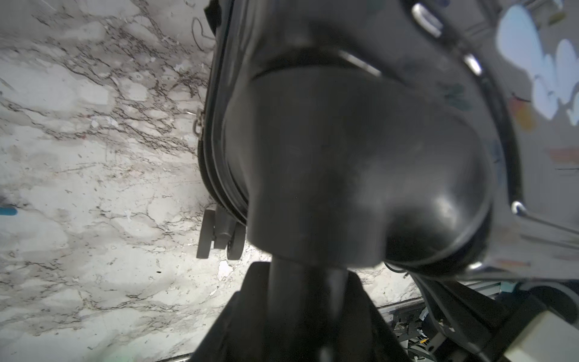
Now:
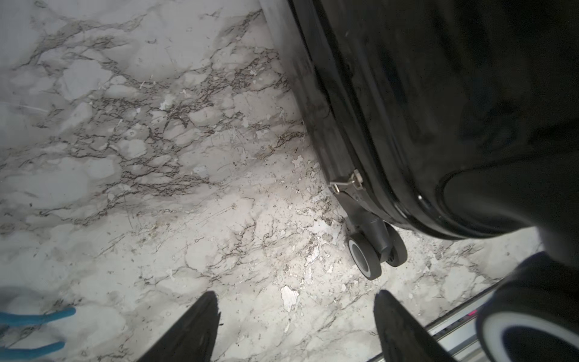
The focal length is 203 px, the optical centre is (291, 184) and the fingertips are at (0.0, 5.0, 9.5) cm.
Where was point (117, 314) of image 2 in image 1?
[61, 231]
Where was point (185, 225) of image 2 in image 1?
[158, 179]
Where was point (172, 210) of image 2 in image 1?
[151, 162]
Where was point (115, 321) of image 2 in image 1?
[57, 236]
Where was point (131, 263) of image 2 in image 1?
[93, 191]
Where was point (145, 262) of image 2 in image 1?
[108, 196]
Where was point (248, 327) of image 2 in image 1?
[181, 281]
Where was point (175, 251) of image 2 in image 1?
[140, 197]
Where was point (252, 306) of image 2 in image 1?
[191, 267]
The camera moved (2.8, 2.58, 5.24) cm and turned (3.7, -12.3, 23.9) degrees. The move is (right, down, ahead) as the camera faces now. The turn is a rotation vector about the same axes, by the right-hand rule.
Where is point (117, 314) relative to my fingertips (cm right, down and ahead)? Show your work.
Match in image 1: (61, 231)
Lens distortion: small
With the camera's turn undone = (61, 231) rotated by (-3.7, 12.3, -23.9) degrees = (170, 304)
Shift in x = 170 - 117 = 53 px
Pixels from centre = 170 - 291 = -121 px
Depth = (focal length * move right - pixels from centre * move ahead) / shift = (203 * 2.8 - (-121) * 5.24) / 53 = (568.4 - (-634.04)) / 53 = 1202.44 / 53 = 22.7 cm
Right of the camera ≈ -19.6 cm
Down from the camera ≈ 13.7 cm
Offset = (right, down, depth) - fingertips = (-19.6, 13.7, 22.7) - (0.0, 5.0, 9.5) = (-19.6, 8.7, 13.2) cm
Between the fingers? no
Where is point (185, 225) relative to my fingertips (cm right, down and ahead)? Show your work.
Match in image 1: (158, 179)
Lens distortion: small
With the camera's turn undone = (158, 179) rotated by (-3.7, 12.3, -23.9) degrees = (222, 232)
Shift in x = 222 - 185 = 37 px
Pixels from centre = 222 - 291 = -69 px
Depth = (focal length * move right - pixels from centre * move ahead) / shift = (203 * 2.8 - (-69) * 5.24) / 37 = (568.4 - (-361.56)) / 37 = 929.96 / 37 = 25.1 cm
Right of the camera ≈ -13.2 cm
Down from the camera ≈ 4.8 cm
Offset = (right, down, depth) - fingertips = (-13.2, 4.8, 25.1) - (0.0, 5.0, 9.5) = (-13.2, -0.2, 15.6) cm
Between the fingers? no
